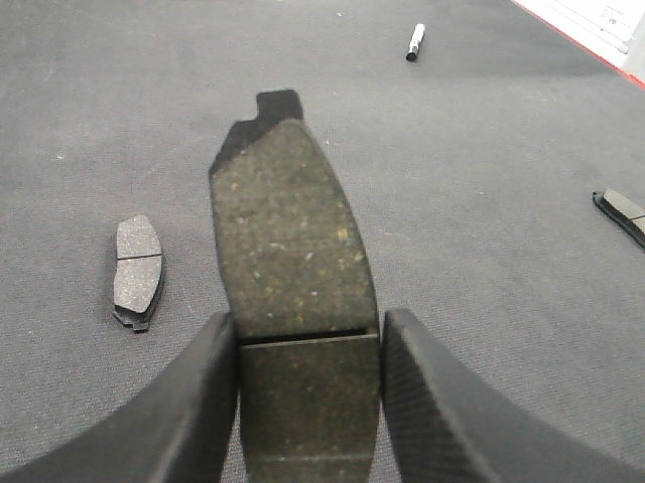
A string stretched from pixel 244,227 to pixel 342,323 would measure three centimetres.
From the viewpoint, pixel 377,127 is farther than pixel 244,227 by approximately fifty centimetres.
The depth of pixel 343,147 is fifty-eight centimetres.
distance from pixel 618,82 to pixel 343,147 is roughly fifty-eight centimetres
The camera is separated from pixel 88,195 by forty-five centimetres.
Out of pixel 618,82 and pixel 300,274, the one further from the camera is pixel 618,82.
The camera is separated from pixel 342,323 by twelve centimetres.
